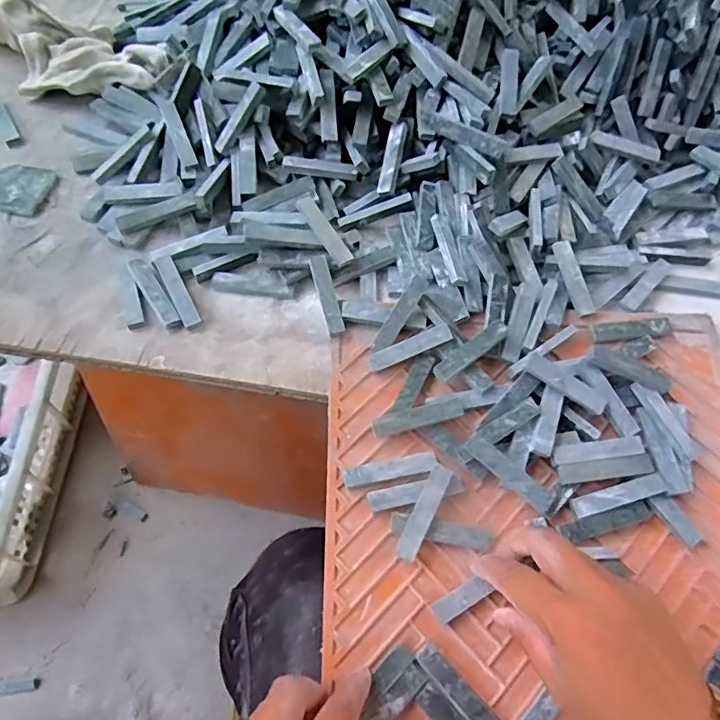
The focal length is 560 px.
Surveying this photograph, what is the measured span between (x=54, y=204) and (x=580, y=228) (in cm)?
41.9

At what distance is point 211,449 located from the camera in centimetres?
68.6

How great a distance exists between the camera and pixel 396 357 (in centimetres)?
39.2

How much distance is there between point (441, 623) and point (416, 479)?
0.087 meters

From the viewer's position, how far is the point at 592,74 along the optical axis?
0.473 metres

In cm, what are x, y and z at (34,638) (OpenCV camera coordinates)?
(-40.5, 34.7, 69.3)

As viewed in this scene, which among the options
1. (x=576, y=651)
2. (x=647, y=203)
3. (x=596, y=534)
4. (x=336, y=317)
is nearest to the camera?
(x=576, y=651)

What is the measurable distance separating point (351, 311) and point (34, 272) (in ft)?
0.786

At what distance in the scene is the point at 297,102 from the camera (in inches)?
17.89

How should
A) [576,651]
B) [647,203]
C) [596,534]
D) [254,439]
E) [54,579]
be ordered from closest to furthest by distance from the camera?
[576,651] → [596,534] → [647,203] → [254,439] → [54,579]

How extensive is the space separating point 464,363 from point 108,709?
63.6 cm

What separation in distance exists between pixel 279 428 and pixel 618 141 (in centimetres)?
42.4

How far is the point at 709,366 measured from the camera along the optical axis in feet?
1.355

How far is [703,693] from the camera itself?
0.260 m

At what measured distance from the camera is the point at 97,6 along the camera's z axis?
1.861 ft

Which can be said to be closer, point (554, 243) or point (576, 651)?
point (576, 651)

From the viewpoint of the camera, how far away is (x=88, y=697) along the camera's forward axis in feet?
2.214

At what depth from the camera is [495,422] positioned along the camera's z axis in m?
0.369

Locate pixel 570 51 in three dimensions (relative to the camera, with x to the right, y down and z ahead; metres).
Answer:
(0.176, -0.258, 0.466)

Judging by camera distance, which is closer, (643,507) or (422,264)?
(643,507)

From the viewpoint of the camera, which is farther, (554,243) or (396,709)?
(554,243)

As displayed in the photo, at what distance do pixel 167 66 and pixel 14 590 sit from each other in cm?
64.0

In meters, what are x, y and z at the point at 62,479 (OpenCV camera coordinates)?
(-0.413, 0.166, 0.773)
